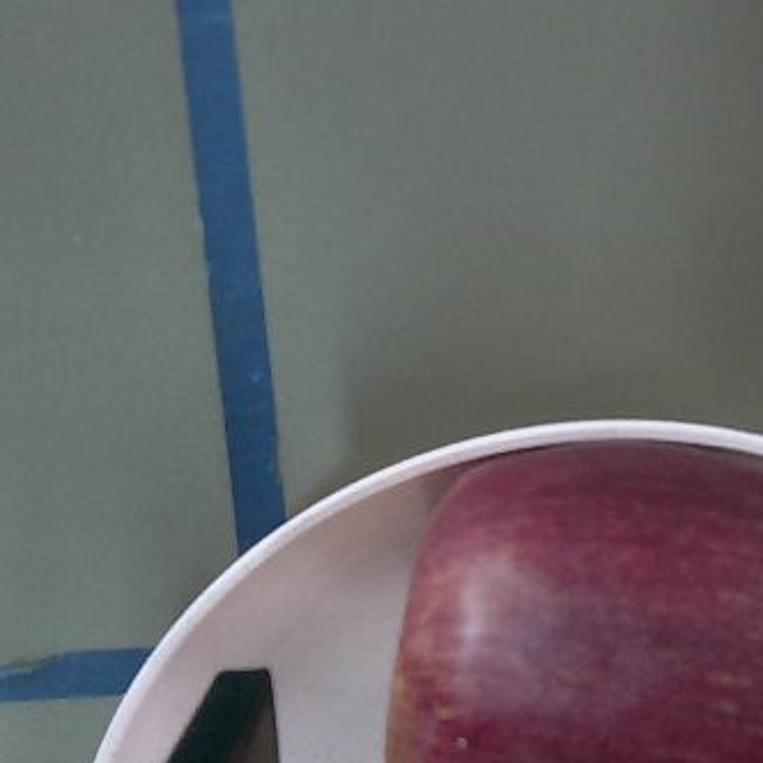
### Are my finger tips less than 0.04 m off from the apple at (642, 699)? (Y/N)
Y

